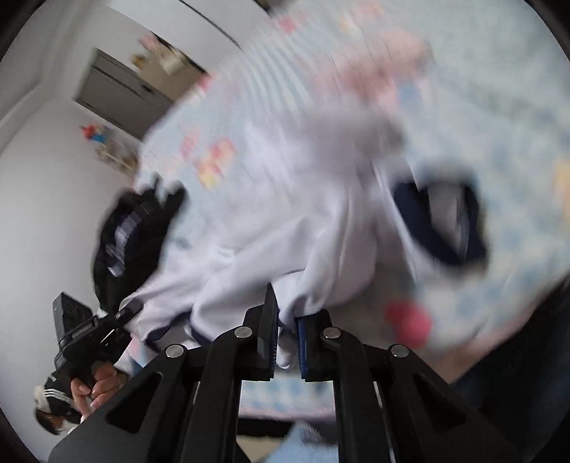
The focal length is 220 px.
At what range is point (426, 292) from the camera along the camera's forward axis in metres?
0.12

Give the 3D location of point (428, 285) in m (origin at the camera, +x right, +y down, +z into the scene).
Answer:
(0.098, 0.037, 0.126)

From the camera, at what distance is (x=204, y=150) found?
1.660 ft

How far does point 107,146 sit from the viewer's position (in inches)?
75.85

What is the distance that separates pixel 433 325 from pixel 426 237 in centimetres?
6.0

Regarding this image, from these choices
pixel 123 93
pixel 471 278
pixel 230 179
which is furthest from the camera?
pixel 123 93

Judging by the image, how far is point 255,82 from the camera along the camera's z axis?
0.50 metres

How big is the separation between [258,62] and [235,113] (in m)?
0.25

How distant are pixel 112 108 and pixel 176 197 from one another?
2804mm

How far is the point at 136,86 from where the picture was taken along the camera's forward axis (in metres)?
1.72

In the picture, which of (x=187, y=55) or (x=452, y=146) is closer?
(x=452, y=146)

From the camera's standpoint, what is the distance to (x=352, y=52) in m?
0.25

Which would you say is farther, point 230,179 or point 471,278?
point 230,179

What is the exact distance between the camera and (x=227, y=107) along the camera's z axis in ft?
1.77

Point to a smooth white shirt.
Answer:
(286,221)

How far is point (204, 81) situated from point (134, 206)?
91.7 cm

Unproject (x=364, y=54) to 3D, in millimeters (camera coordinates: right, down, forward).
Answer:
(116, -258, 231)

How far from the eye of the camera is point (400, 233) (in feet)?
0.45
